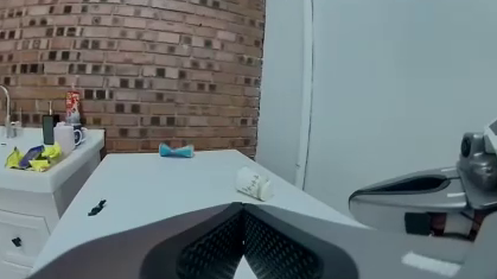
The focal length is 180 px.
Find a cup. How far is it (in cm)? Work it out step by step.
Position in the image: (255, 185)
Edges: (236, 176), (268, 192)
Span in the image = sqrt((268 - 236)**2 + (192 - 176)**2) = 36 px
True span ~ 9.4 cm
Distance from the camera = focal length * true span / span in the image = 180 * 9.4 / 36 = 47.0 cm
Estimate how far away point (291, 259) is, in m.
0.06
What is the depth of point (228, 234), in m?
0.08
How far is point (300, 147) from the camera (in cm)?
70.3
